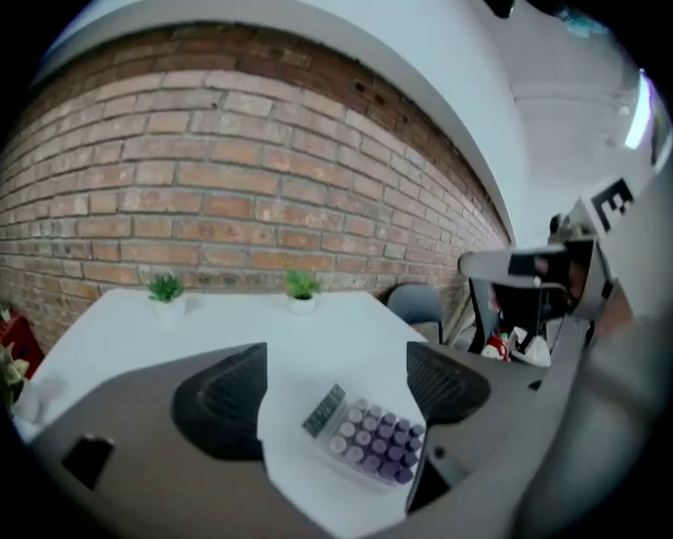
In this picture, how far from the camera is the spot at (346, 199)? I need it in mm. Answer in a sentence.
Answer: The distance from the camera to the spot at (346, 199) is 415 millimetres.
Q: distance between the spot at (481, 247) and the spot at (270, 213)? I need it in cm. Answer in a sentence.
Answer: The actual distance between the spot at (481, 247) and the spot at (270, 213) is close to 150.9 centimetres.
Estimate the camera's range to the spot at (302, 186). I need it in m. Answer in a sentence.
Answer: From where the picture was taken, the spot at (302, 186) is about 0.353 metres away.
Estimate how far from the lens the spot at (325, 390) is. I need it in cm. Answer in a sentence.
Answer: The spot at (325, 390) appears at a camera distance of 19.7 centimetres.
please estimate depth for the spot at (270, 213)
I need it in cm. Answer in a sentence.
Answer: The estimated depth of the spot at (270, 213) from the camera is 34.4 centimetres.
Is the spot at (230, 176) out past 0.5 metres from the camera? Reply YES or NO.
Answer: NO.
